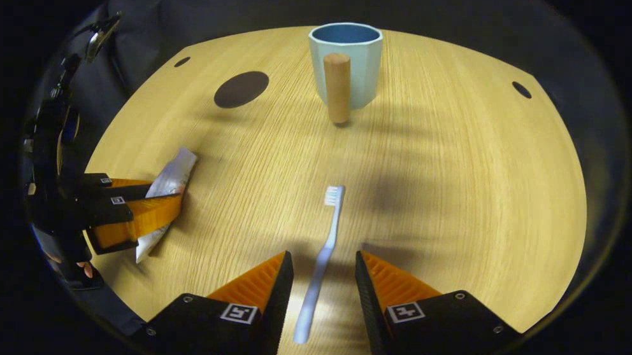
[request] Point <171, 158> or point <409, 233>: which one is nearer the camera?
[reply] point <409, 233>
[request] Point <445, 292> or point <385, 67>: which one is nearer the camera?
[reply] point <445, 292>
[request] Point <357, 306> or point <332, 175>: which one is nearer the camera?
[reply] point <357, 306>
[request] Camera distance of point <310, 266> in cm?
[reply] I'd estimate 15.8 cm.
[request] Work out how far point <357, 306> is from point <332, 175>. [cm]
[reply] I'd say 13.9 cm.
